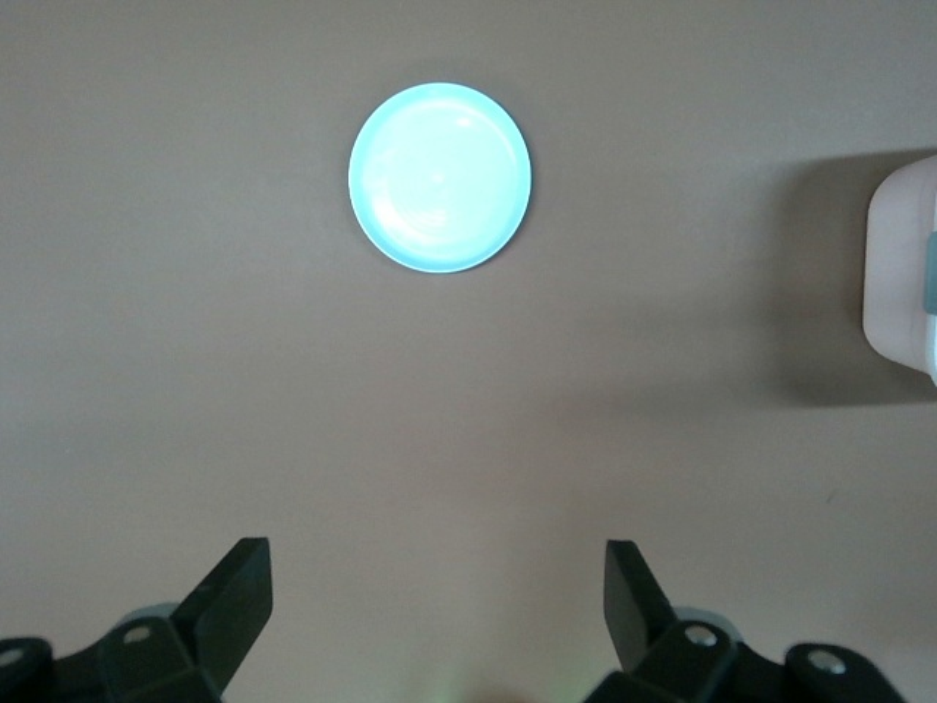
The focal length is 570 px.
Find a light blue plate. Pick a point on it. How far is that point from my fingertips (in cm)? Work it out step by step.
Where the fingertips would meet: pixel (437, 572), depth ≈ 16.4 cm
Light blue plate: pixel (441, 160), depth ≈ 57.9 cm
Ahead = object depth - fingertip depth = 57.9 - 16.4 = 41.5 cm
Right of the fingertips ≈ -2.2 cm
Down from the fingertips ≈ -26.4 cm
Distance = √(ahead² + right² + down²) = √(41.5² + (-2.2)² + (-26.4)²) = 49.2 cm
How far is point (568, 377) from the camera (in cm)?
61.7
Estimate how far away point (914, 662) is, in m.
0.649
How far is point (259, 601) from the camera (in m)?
0.147
